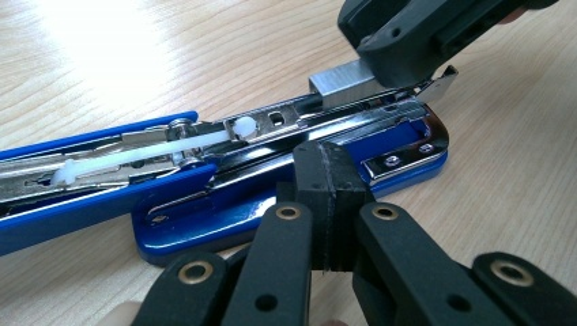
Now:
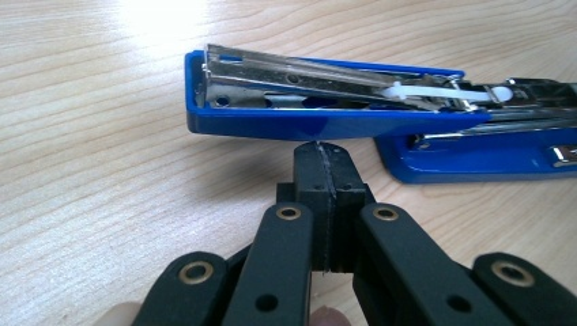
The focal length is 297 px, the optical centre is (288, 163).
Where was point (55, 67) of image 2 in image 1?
out of view
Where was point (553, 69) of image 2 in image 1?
hidden
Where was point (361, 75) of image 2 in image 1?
[1, 168]
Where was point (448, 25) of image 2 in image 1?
[276, 34]
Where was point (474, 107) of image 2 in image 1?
[200, 157]
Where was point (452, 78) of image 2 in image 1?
[174, 124]
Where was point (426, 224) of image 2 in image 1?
hidden
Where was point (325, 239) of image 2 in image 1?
on the gripper
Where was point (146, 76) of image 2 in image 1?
out of view
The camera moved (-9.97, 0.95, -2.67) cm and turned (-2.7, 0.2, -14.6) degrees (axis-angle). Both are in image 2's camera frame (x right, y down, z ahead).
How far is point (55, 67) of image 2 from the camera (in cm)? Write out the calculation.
In image 1: out of view, so can't triangulate
Depth ≈ 11.8 cm
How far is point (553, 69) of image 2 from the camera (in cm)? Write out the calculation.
In image 1: hidden, so can't triangulate
Depth ≈ 21.2 cm
